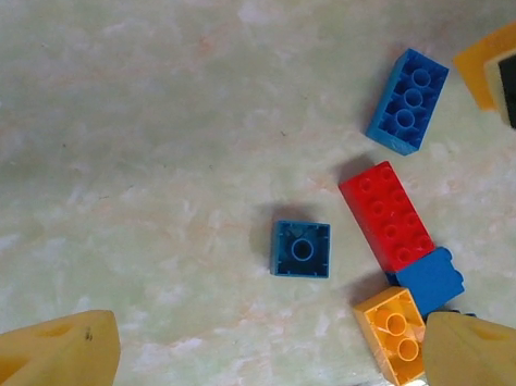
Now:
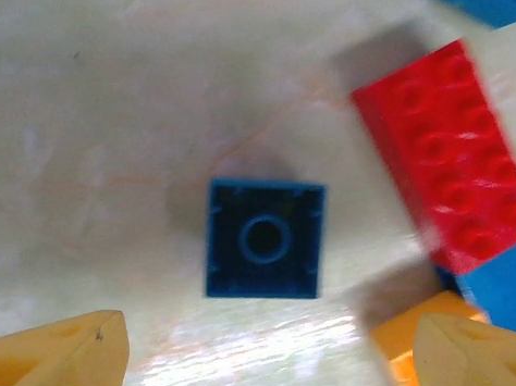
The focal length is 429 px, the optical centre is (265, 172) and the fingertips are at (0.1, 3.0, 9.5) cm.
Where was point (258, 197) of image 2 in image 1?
[299, 229]
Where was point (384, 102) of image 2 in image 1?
[354, 188]
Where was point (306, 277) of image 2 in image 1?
[323, 268]
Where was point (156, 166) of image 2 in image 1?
[245, 219]
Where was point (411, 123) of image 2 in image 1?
[367, 197]
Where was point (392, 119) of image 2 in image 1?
[358, 195]
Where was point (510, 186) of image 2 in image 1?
[416, 227]
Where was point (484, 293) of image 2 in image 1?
[408, 282]
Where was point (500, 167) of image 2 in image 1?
[410, 218]
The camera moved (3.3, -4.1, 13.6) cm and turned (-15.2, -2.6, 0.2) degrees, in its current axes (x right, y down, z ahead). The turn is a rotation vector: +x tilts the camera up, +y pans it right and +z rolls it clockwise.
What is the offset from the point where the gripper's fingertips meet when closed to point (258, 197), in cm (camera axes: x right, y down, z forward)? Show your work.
In image 1: (299, 229)
Lens distortion: small
With the camera's turn undone = (299, 229) rotated by (15.2, 2.6, -0.2) degrees = (319, 114)
Shift in y = 114 - 197 = -83 px
Pixels from centre = 114 - 172 = -58 px
Depth = (focal length × move down - pixels from centre × move ahead) / shift = (429 × (-4.1) - (-58) × 13.6) / (-83) = (-1758.9 - (-788.8)) / (-83) = -970.1 / (-83) = 11.7 cm
Right of the camera = (x - centre x) × depth / focal length = (258 - 265) × 11.7 / 429 = -0.2 cm
Down from the camera = (y - centre y) × depth / focal length = (197 - 172) × 11.7 / 429 = 0.7 cm
From the fingertips = (right, down, depth) - fingertips = (-0.2, 0.7, 11.7) - (0.1, 3.0, 9.5) = (-0.3, -2.3, 2.2) cm
Is that point where the fingertips would close? no
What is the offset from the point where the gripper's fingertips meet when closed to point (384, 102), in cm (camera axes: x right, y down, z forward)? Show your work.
In image 1: (354, 188)
Lens distortion: small, but there's too little parallax to triangulate reliably
Depth ≈ 12.2 cm
Right of the camera = (x - centre x) × depth / focal length = (384 - 265) × 12.2 / 429 = 3.4 cm
Down from the camera = (y - centre y) × depth / focal length = (102 - 172) × 12.2 / 429 = -2.0 cm
From the fingertips = (right, down, depth) - fingertips = (3.4, -2.0, 12.2) - (0.1, 3.0, 9.5) = (3.3, -5.0, 2.7) cm
Is that point where the fingertips would close? no
